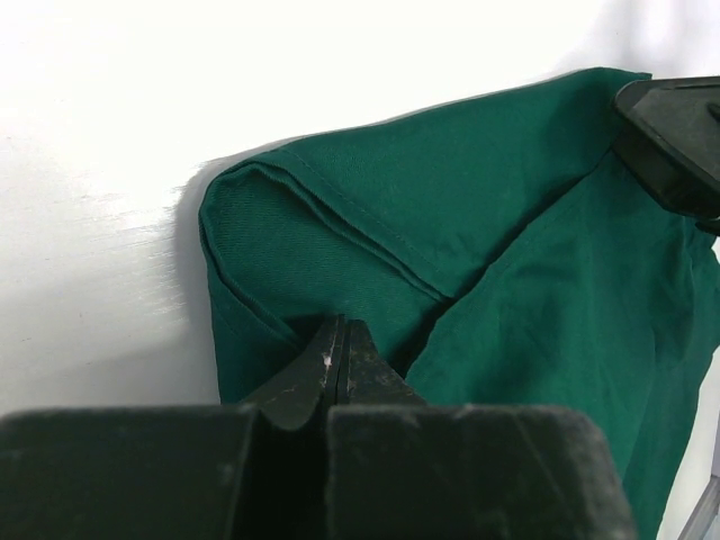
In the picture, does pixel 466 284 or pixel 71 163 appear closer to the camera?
pixel 71 163

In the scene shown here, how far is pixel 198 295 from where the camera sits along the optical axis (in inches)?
4.64

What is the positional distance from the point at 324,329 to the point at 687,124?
170mm

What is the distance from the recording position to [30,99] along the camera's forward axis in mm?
86

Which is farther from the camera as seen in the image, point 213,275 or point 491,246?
point 491,246

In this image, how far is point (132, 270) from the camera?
105 mm

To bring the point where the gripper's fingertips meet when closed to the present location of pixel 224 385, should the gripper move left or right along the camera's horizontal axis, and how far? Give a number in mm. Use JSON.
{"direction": "left", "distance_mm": 34}

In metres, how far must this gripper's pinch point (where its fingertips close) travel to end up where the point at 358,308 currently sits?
0.009

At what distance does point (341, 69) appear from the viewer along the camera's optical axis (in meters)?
0.131

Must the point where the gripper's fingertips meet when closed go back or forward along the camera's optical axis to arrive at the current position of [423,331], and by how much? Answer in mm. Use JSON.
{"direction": "forward", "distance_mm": 31}

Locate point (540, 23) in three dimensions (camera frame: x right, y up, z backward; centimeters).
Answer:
(7.8, 11.1, -19.1)

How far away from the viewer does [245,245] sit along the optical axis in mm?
126

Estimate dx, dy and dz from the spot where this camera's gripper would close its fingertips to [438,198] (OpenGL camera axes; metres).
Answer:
(0.035, 0.047, -0.023)

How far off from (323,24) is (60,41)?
0.220ft

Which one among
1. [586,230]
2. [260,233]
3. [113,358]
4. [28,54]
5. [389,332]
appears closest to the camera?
[28,54]

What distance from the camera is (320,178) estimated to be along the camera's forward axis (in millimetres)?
136

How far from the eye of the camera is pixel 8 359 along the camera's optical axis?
0.093 metres

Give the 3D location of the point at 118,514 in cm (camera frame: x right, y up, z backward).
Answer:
(-1.6, -1.6, -2.9)

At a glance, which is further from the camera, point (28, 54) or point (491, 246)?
point (491, 246)

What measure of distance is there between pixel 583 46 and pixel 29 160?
0.238 metres

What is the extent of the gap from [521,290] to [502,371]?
41 mm

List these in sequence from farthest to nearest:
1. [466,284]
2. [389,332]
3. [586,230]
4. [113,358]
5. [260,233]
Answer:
[586,230] → [466,284] → [389,332] → [260,233] → [113,358]

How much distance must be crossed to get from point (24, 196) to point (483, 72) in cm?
15.8

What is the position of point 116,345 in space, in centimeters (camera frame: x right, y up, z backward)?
(-6.0, -1.7, -10.6)

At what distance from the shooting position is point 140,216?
103mm

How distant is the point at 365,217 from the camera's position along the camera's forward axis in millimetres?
149

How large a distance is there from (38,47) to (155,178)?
0.032 meters
